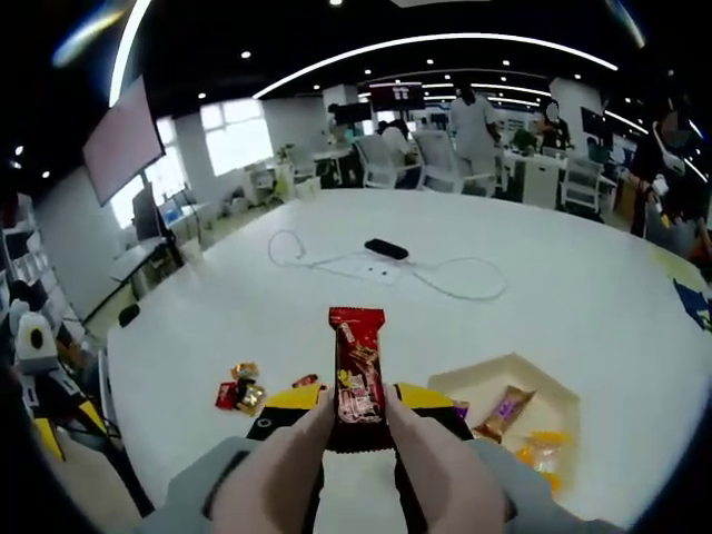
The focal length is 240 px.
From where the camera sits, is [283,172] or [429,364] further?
[283,172]

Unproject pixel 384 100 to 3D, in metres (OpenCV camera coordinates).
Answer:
(0.280, -2.005, 2.145)

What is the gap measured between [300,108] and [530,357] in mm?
6788

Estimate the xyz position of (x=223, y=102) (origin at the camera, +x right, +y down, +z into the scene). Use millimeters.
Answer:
(-3009, -3810, 3474)

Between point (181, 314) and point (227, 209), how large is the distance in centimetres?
475.8

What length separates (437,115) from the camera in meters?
4.850

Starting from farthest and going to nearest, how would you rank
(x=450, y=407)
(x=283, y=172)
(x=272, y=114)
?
1. (x=272, y=114)
2. (x=283, y=172)
3. (x=450, y=407)

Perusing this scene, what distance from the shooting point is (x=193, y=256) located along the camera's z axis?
0.662 m

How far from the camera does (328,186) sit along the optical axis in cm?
361.8

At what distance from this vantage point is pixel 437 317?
0.346 meters

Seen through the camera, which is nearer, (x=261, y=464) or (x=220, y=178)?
(x=261, y=464)

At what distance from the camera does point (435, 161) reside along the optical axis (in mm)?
1565

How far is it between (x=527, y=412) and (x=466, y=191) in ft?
5.298

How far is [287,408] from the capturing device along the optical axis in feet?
0.256

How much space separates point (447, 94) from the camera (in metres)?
4.409

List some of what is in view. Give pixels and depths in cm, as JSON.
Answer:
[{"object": "red snack bar", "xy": [357, 367], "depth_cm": 11.5}, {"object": "pale tray", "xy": [503, 364], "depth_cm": 23.1}]

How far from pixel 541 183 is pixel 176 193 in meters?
5.651

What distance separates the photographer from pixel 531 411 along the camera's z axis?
0.178 metres
